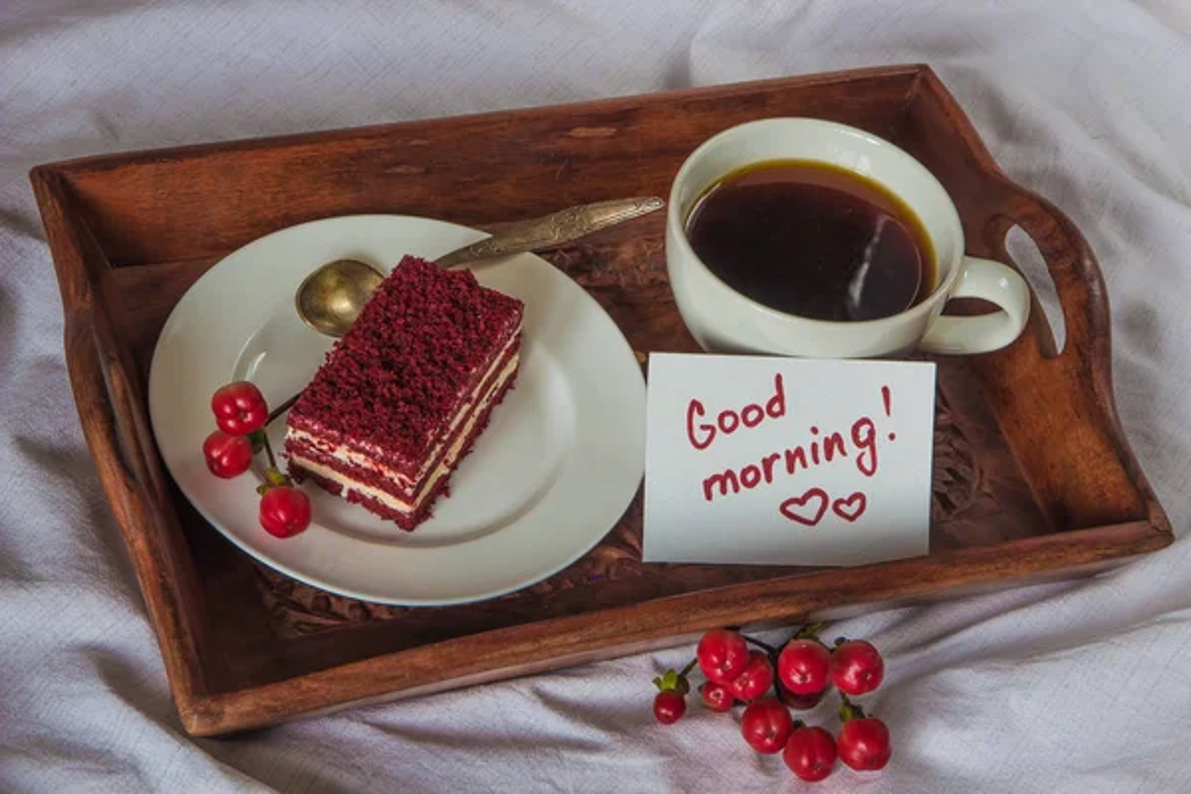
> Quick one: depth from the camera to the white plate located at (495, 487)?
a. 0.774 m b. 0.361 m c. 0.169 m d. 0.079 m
a
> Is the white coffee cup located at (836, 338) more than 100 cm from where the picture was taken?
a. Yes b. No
b
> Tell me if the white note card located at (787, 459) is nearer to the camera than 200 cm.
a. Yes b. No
a
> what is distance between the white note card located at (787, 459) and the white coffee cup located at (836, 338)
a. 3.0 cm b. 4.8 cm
b
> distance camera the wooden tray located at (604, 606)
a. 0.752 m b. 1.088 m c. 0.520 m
a
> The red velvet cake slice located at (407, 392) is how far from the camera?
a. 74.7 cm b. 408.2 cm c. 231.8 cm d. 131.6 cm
a
